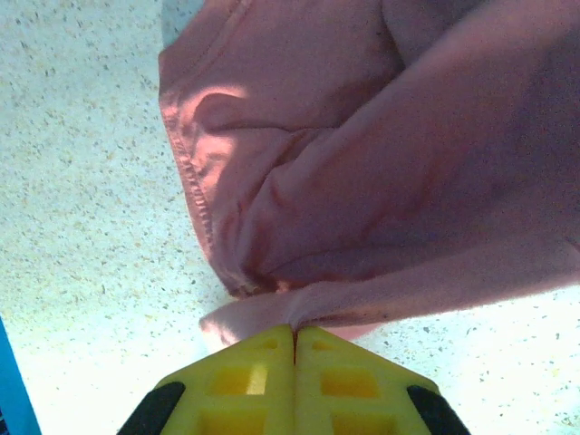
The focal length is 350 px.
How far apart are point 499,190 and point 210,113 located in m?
0.166

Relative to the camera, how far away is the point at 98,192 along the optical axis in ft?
0.878

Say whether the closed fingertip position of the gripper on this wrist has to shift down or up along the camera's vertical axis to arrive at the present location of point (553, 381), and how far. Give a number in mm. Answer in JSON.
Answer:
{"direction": "down", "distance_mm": 66}

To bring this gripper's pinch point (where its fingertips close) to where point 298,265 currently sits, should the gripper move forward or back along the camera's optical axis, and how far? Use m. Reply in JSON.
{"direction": "forward", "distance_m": 0.105}

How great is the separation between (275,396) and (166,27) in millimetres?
234

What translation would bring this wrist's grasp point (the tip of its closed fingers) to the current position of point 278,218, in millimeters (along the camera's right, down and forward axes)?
(-8, -33, 103)

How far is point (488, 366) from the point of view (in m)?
0.221

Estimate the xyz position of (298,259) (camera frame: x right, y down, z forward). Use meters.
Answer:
(0.005, 0.024, 0.200)

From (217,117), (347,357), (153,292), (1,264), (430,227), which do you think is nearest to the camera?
(347,357)

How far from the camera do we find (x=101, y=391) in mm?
320

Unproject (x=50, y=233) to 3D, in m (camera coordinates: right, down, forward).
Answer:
(-0.199, 0.014, 0.291)

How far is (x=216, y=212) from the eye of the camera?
22.1cm

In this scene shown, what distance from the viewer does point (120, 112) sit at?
24.6 centimetres

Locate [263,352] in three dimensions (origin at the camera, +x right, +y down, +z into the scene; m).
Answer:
(-0.006, 0.029, 0.076)

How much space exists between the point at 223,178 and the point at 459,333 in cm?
17.8

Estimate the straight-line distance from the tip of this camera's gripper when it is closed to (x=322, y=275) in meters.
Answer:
0.100

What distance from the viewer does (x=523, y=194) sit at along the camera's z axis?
164mm

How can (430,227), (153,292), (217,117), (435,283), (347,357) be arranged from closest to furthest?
(347,357) → (435,283) → (430,227) → (217,117) → (153,292)

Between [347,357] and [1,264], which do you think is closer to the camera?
[347,357]

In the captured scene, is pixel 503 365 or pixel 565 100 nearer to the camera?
pixel 565 100

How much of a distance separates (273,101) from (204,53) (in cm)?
5.4

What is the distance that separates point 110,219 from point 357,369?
0.833ft

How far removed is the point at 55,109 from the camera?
0.260 m

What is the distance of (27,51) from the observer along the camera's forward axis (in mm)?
254

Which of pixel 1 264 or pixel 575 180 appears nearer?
pixel 575 180

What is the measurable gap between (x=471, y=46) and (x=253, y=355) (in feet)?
0.524

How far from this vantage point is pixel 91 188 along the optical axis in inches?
10.56
